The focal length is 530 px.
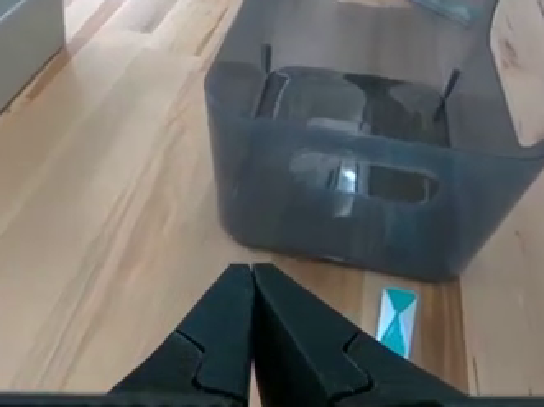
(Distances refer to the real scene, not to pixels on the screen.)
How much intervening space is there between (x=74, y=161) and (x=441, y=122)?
0.231 metres

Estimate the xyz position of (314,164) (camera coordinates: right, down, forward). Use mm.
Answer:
(16, -16, 217)

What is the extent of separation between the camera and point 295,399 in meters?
0.073

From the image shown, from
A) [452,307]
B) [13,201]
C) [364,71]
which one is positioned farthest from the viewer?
[364,71]

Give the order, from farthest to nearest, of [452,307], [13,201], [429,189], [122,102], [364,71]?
1. [364,71]
2. [122,102]
3. [13,201]
4. [452,307]
5. [429,189]

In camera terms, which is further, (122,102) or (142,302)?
(122,102)

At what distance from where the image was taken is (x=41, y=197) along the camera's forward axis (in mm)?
276

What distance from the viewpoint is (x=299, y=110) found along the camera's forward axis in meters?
0.352

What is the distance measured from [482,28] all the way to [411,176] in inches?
6.11

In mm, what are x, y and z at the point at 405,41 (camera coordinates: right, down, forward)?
(85, -105, 357)

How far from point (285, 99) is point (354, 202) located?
0.491 feet

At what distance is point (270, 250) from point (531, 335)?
120mm

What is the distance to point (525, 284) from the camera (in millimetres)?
265

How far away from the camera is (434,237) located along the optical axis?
236 millimetres

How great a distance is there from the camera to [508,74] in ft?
1.339

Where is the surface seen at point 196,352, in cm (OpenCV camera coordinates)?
(-1.0, 1.9, 6.7)

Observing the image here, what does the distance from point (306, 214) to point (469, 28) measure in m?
0.179

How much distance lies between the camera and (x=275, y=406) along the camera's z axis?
0.083 meters

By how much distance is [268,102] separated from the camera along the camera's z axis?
355mm

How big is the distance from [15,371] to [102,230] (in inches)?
3.23

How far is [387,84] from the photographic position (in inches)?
14.99

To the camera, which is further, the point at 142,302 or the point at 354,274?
the point at 354,274

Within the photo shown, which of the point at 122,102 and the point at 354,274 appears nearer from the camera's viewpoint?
the point at 354,274
